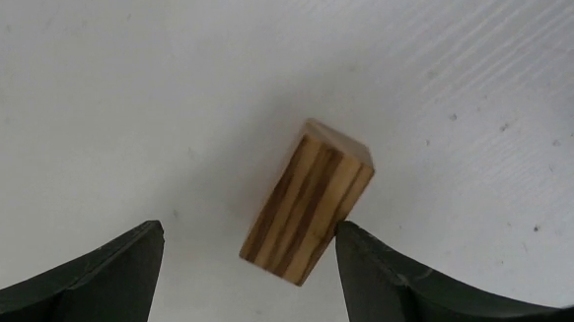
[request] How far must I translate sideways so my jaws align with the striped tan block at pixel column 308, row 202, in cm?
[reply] 2.3 cm to the right
